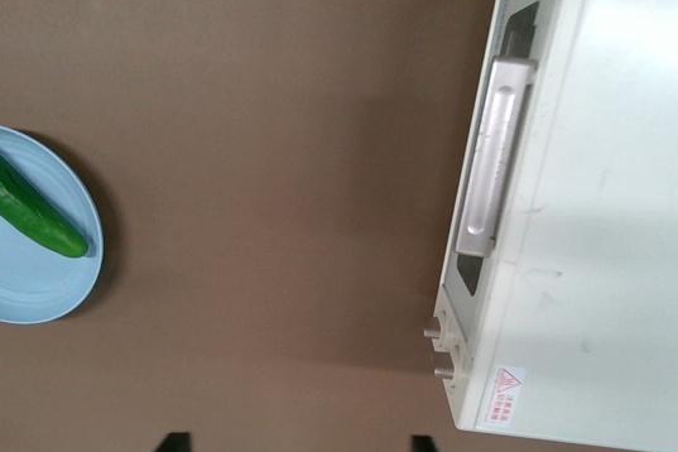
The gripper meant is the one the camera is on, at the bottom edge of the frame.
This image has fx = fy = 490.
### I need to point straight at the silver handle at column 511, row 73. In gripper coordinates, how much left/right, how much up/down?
right by 4.7 inches, up by 6.4 inches

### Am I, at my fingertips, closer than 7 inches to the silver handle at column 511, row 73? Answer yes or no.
no

